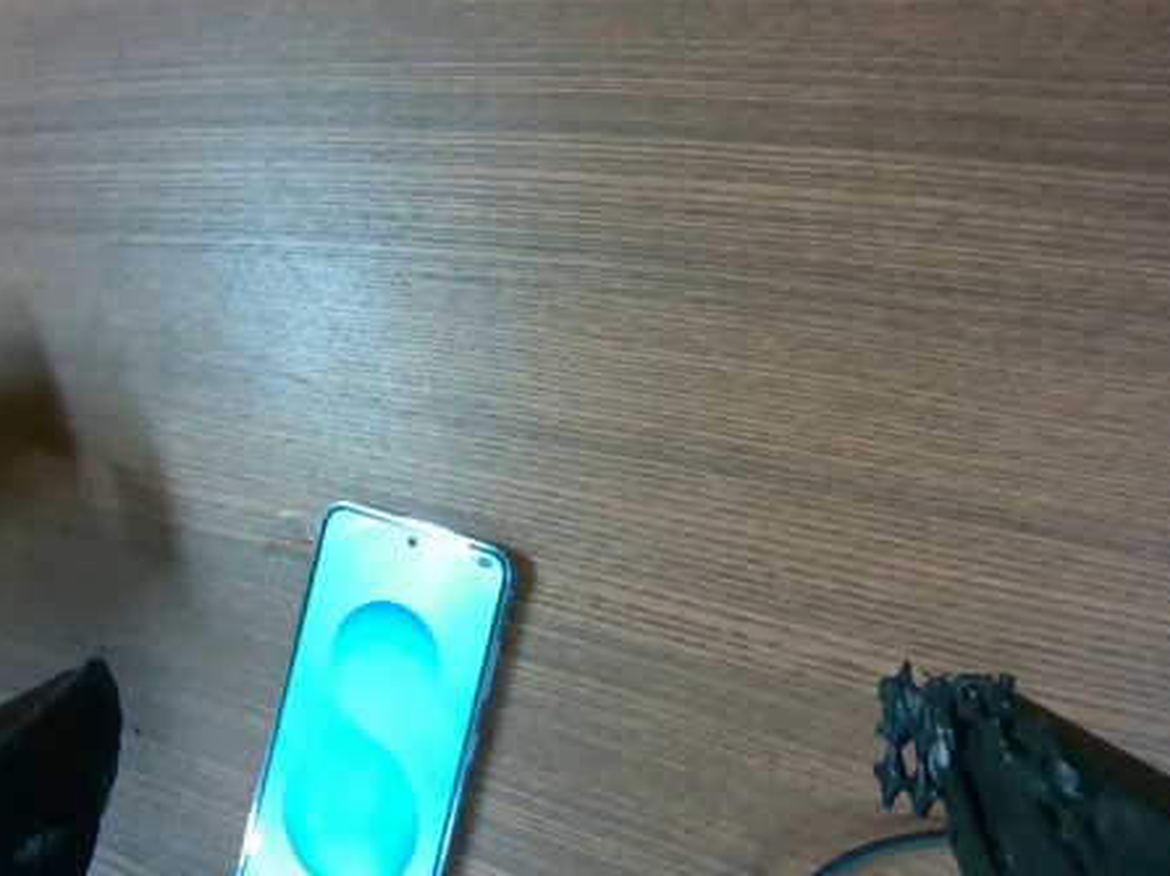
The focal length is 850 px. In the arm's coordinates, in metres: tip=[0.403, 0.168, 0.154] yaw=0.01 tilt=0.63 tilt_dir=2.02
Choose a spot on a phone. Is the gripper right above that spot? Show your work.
Phone: at (413, 586)
Spot straight below the gripper: (697, 591)
Error right in the picture ≈ -0.090 m
Error up in the picture ≈ 0.000 m
Picture right, in the arm's axes = (cos(yaw), sin(yaw)) = (cos(0.01), sin(0.01)) = (1.000, 0.010)
Picture up, in the arm's axes = (-sin(yaw), cos(yaw)) = (-0.010, 1.000)
Move = error right × picture right + error up × picture up = -0.090 × (1.000, 0.010) + 0.000 × (-0.010, 1.000) = (-0.090, -0.001) m
New position = tip + move = (0.403, 0.168) + (-0.090, -0.001) = (0.313, 0.167) m
Distance to move = √((-0.090)² + (-0.001)²) = 0.090 m
Lined up (within 0.02 m)? 0.090 ≥ 0.02, so no
